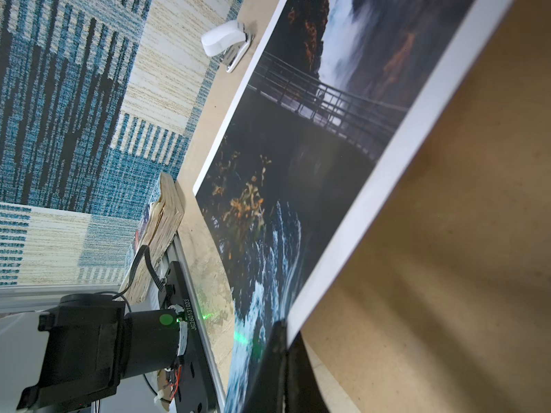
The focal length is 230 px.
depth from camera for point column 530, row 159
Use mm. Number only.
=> 91
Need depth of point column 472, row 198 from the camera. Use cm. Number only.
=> 10.3
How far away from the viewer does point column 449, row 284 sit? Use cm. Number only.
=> 10.5
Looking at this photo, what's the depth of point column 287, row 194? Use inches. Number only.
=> 4.5
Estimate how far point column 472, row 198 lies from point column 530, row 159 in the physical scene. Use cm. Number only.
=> 2.4
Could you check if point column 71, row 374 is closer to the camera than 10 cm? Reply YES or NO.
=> NO.
